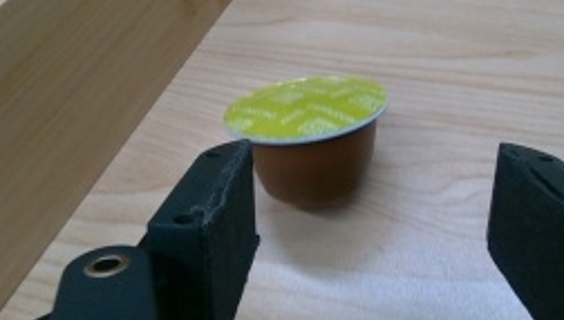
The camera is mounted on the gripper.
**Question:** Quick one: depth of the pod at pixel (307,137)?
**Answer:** Approx. 13.2 cm.

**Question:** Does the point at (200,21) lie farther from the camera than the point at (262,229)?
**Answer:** Yes.

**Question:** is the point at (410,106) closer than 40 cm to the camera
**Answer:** Yes.

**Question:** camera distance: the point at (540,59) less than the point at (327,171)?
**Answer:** No.

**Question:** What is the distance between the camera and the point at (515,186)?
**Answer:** Approx. 7.9 cm.

